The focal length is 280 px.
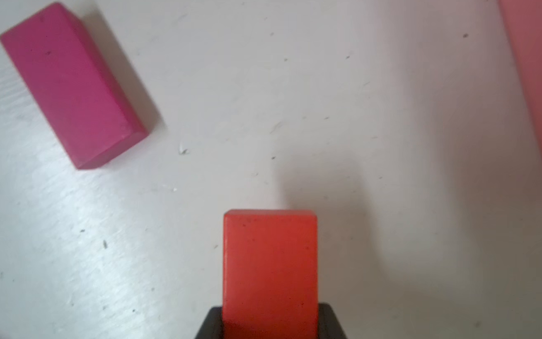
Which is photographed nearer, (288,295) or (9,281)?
(288,295)

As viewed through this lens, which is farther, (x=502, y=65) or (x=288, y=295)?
(x=502, y=65)

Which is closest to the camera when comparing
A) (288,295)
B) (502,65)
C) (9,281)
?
(288,295)

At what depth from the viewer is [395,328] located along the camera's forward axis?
0.15 m

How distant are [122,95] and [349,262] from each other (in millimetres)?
132

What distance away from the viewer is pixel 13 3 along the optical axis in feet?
0.40

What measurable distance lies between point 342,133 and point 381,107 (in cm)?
2.3

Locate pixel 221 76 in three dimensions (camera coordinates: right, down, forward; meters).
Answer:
(-0.023, -0.041, 0.130)

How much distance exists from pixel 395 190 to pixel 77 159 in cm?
14.7

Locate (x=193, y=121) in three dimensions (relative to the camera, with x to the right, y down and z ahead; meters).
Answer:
(-0.036, -0.021, 0.129)

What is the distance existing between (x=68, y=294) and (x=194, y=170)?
0.08 m

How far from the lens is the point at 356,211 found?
141 mm

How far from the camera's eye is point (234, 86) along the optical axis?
0.429 feet

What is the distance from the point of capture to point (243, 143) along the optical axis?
0.433 ft

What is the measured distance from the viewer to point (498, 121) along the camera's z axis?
148 mm

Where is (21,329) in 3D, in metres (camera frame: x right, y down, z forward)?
(-0.115, 0.068, 0.125)

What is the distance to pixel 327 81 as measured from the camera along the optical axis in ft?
0.45

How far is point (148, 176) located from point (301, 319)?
8.9 cm

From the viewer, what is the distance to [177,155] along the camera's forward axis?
13.0 cm

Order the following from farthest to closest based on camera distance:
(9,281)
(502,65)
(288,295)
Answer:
(502,65) > (9,281) > (288,295)

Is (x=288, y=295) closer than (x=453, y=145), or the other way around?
(x=288, y=295)

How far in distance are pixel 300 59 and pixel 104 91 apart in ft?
0.29

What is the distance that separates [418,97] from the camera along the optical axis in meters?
0.14
